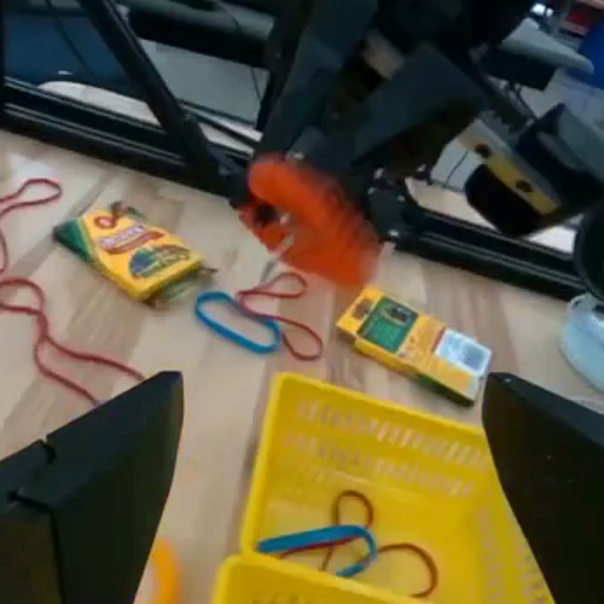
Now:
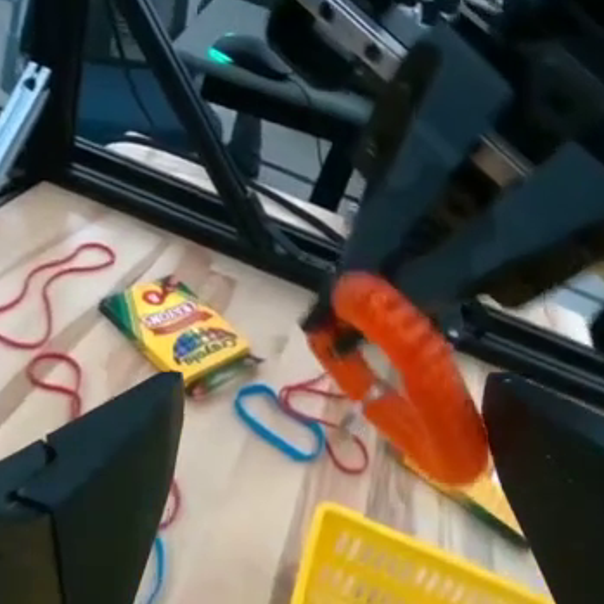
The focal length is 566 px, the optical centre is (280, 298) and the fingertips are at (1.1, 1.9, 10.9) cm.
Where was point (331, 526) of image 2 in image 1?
[290, 394]
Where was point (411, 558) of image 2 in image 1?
[365, 413]
